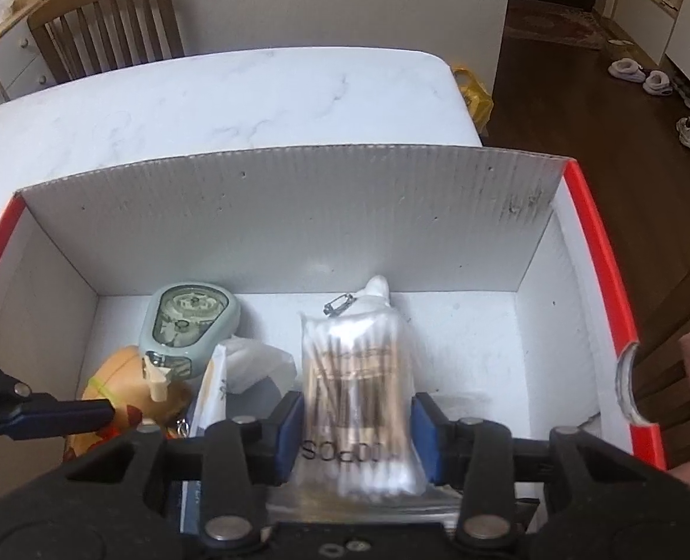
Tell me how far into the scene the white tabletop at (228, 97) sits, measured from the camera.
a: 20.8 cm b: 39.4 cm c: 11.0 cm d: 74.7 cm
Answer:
b
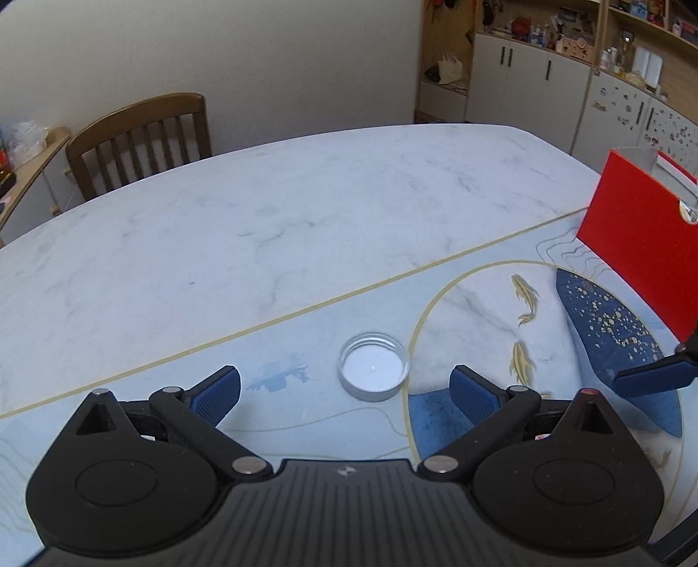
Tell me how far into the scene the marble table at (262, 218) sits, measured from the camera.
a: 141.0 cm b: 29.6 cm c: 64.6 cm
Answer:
b
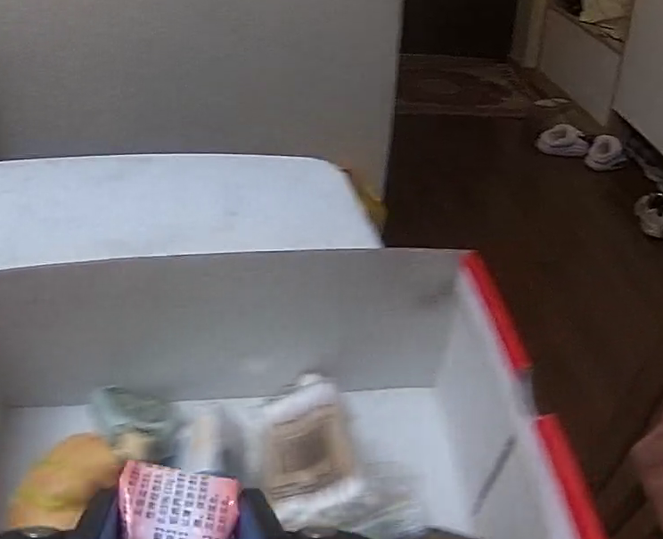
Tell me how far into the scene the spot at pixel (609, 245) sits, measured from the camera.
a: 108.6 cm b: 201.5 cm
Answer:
b
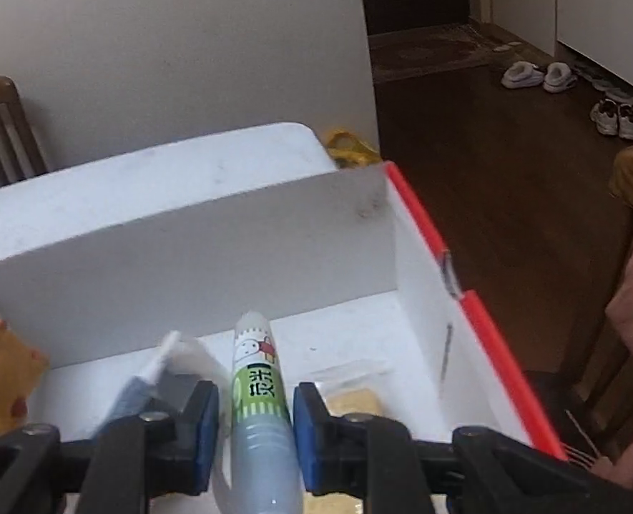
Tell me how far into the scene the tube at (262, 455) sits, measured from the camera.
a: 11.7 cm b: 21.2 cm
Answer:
a
